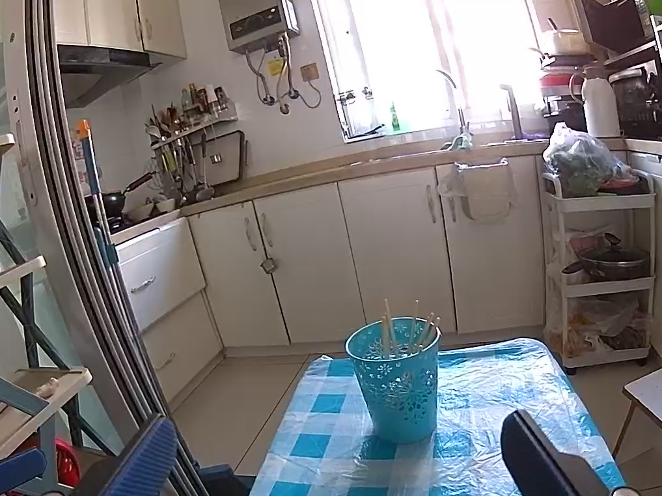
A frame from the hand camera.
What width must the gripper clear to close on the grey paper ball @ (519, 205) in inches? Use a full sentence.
I don't see any grey paper ball in this image.
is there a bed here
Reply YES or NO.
NO
